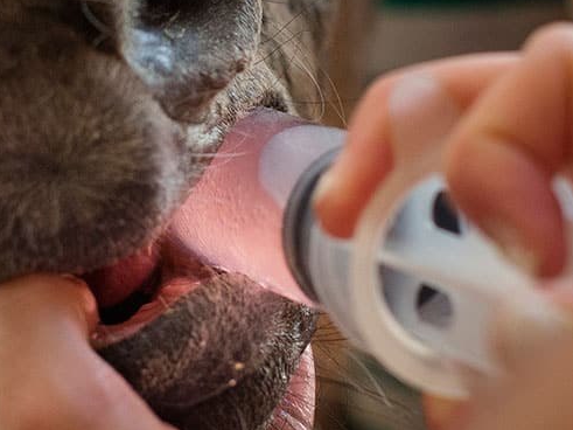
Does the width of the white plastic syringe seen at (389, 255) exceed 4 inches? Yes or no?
No.
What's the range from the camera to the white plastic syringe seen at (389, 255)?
358 millimeters.
